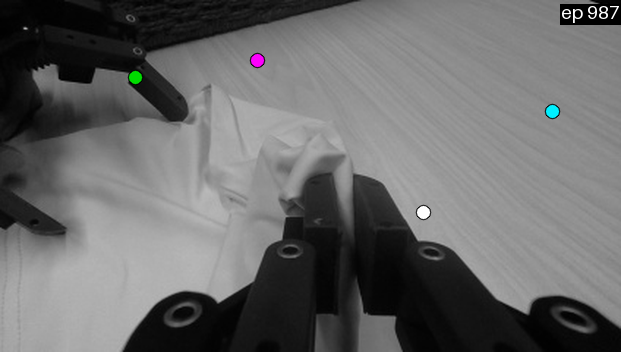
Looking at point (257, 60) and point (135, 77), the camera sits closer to point (135, 77).
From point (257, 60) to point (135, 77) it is 10.5 cm.
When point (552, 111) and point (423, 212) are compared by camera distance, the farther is point (552, 111).
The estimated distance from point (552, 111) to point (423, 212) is 14.1 cm.
